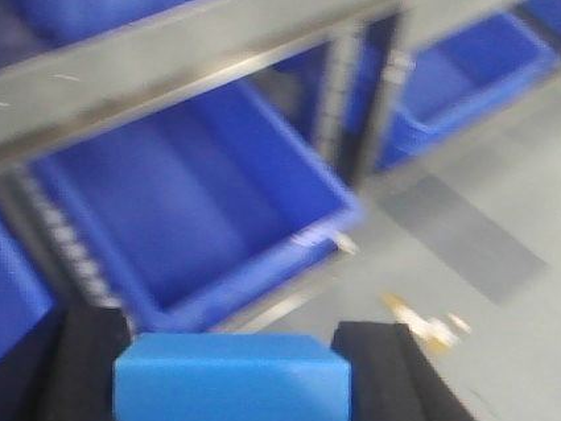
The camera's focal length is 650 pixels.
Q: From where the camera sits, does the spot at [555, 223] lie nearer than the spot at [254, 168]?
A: No
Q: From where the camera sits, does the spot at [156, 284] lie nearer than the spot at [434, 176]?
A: Yes
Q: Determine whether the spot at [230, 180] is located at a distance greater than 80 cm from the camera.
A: Yes
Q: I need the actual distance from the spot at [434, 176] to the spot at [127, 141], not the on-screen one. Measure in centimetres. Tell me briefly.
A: Straight line: 88.2 cm.
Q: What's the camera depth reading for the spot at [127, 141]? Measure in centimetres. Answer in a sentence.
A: The depth is 103.7 cm.
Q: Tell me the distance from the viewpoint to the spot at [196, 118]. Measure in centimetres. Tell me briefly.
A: 106.9 cm from the camera.
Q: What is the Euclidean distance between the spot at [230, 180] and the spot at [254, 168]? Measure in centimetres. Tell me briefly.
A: About 4.2 cm.
